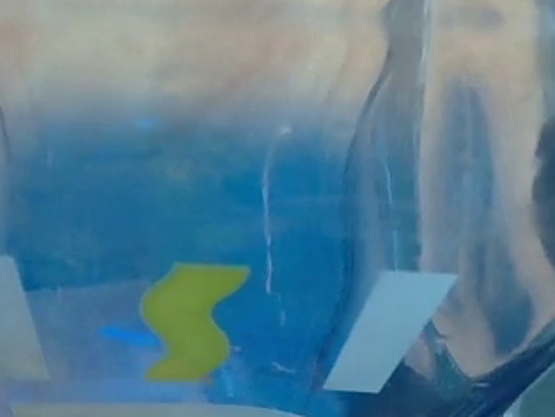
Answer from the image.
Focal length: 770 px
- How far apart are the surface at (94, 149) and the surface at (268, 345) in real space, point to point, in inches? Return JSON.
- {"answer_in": 0.9}
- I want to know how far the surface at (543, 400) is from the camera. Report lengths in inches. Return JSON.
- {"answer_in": 16.7}
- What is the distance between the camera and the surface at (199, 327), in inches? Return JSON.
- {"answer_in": 2.4}
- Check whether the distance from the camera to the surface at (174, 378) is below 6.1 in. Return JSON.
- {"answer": true}
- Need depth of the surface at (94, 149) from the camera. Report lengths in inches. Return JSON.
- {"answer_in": 1.9}
